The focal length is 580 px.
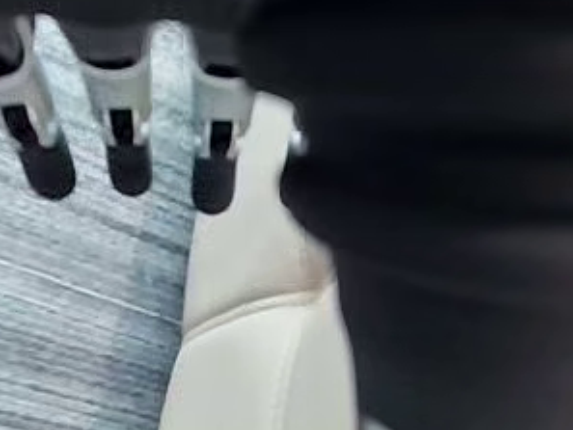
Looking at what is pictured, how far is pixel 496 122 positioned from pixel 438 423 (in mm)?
32

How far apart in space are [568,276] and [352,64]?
26mm

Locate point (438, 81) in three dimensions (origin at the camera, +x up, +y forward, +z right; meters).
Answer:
(0.010, 0.050, 0.011)

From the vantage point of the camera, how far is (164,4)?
69 millimetres

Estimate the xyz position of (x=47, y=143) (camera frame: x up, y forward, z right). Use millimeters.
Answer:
(19, 150, -63)

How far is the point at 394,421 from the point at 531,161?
0.032m

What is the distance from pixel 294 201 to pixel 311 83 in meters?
0.017

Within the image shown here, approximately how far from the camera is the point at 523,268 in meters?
0.054

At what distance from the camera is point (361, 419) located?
79 millimetres

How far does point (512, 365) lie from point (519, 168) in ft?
0.066

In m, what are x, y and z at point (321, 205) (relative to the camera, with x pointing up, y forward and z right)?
(0.001, 0.063, 0.003)

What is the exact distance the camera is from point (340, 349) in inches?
10.10

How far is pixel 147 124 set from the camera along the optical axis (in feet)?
0.512

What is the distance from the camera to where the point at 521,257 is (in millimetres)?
54

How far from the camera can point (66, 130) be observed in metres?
0.458

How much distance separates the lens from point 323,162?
0.063 meters

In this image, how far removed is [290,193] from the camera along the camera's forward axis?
71 millimetres
